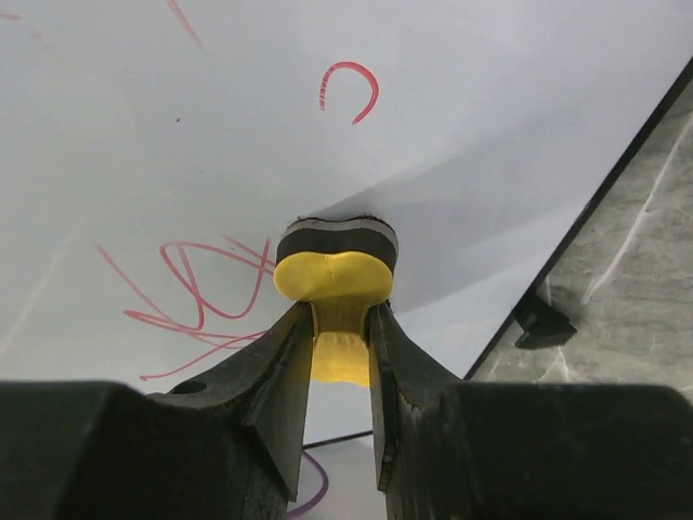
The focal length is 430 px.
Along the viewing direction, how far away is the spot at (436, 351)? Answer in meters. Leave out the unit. 0.207
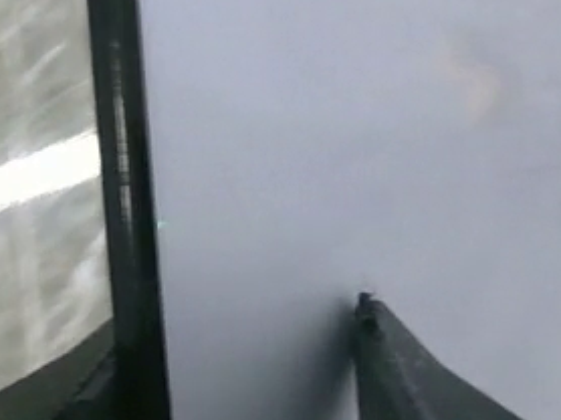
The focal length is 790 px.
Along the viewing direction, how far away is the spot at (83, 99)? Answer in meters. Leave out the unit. 0.365
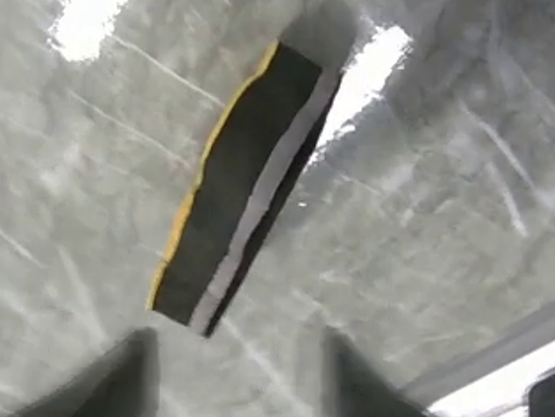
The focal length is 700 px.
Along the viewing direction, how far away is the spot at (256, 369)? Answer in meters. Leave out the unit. 0.244
